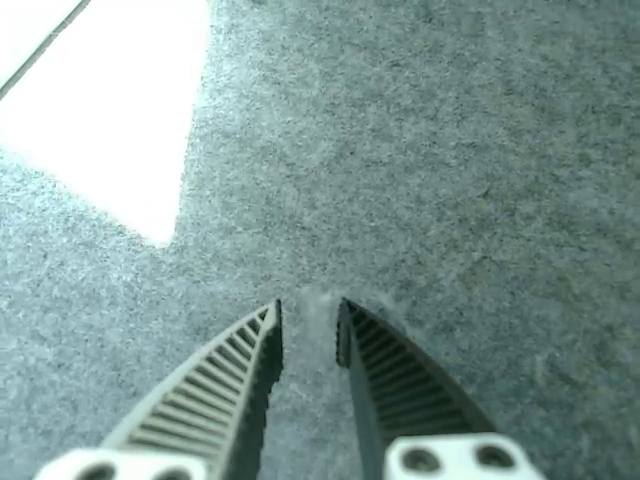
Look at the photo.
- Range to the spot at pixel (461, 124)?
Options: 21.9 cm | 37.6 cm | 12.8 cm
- 21.9 cm
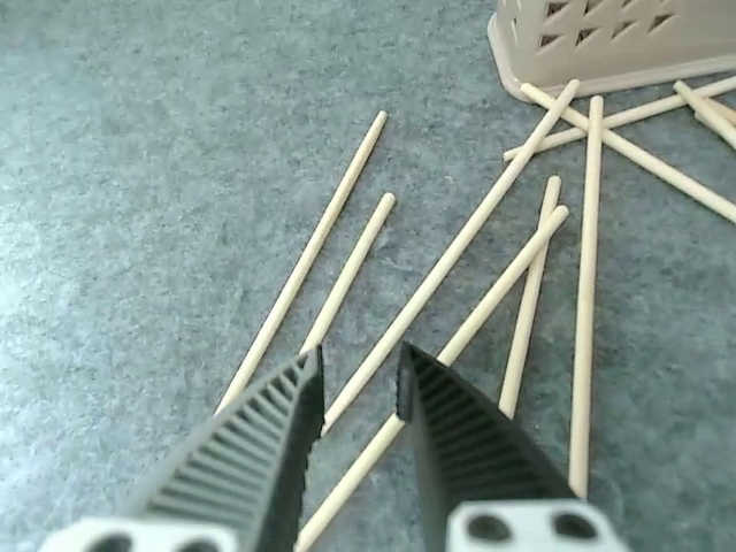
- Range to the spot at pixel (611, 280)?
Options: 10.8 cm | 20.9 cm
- 20.9 cm
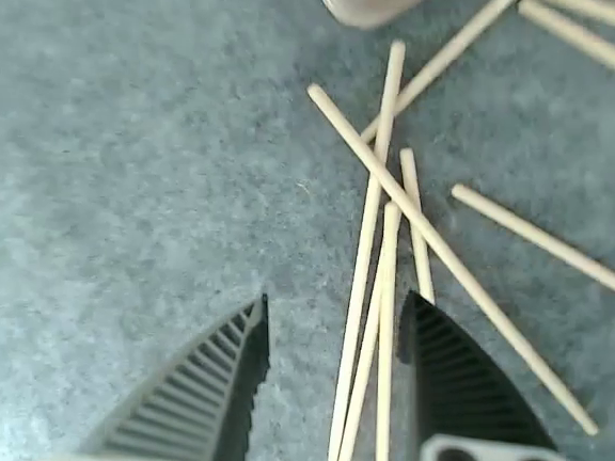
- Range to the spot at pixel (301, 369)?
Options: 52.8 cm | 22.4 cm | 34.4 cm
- 22.4 cm
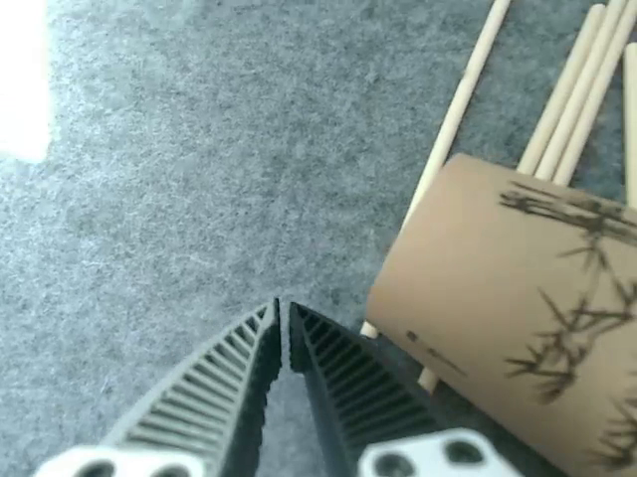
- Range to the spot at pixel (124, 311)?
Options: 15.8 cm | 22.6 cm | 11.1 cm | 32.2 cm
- 15.8 cm
